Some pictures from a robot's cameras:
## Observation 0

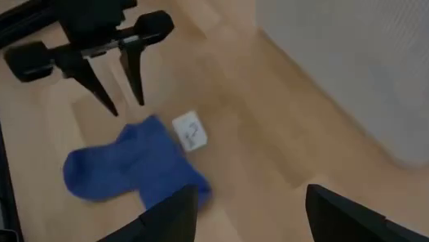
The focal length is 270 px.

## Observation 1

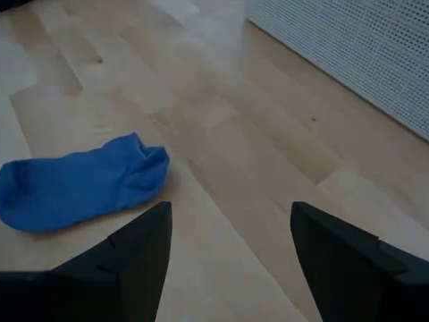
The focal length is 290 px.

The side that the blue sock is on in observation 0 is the left.
